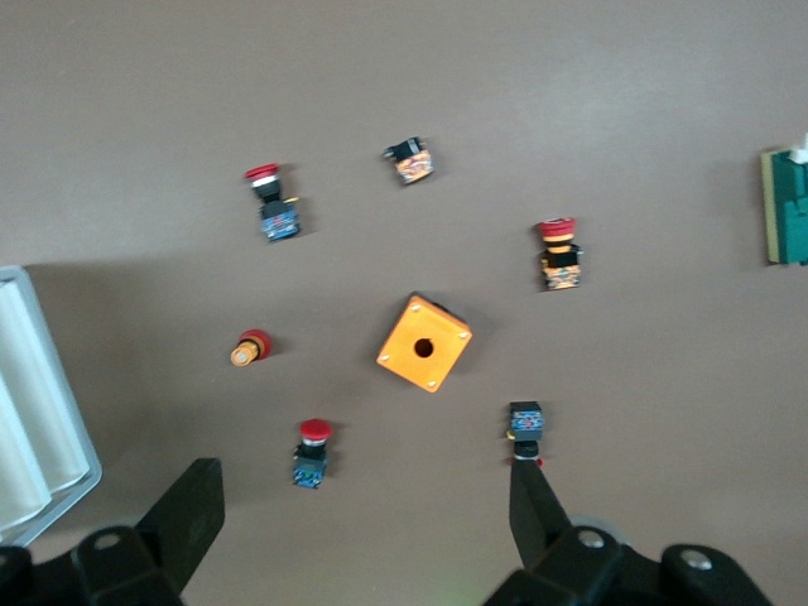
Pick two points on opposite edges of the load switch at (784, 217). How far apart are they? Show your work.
Physical size: about 12.3 cm
Edges: (784, 148), (784, 264)
Size in pixels = 264 - 148 = 116 px
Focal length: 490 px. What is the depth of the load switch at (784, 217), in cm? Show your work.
Distance = focal length * physical size / size in pixels = 490 * 12.3 / 116 = 52.0 cm
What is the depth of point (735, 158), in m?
0.52
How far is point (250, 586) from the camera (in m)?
0.67
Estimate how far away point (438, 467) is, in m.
0.62
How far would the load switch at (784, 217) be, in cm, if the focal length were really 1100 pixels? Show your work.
Distance = focal length * physical size / size in pixels = 1100 * 12.3 / 116 = 116.6 cm
